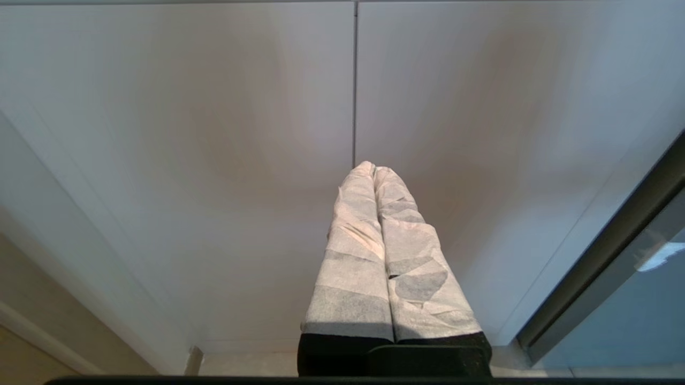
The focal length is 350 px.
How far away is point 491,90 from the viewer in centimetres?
48.1

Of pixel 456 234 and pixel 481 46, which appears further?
pixel 456 234

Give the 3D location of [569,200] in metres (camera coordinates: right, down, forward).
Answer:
(0.426, 0.007, 0.650)

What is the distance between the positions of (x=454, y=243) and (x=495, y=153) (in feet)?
0.766

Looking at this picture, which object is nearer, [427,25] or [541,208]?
[427,25]

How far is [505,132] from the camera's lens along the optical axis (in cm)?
53.9

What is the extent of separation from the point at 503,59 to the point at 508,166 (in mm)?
199

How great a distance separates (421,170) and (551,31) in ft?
0.792

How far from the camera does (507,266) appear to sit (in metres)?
0.824

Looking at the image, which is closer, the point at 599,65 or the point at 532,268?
the point at 599,65

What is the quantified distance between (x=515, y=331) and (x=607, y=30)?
3.265 ft

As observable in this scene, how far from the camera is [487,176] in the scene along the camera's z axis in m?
0.601

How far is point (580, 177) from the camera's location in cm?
60.1

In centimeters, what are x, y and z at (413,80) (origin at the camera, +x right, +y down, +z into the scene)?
(8.6, -13.8, 41.5)

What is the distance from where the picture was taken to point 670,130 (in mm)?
483

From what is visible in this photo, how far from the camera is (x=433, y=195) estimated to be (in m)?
0.609

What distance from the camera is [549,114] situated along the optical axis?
0.503 m
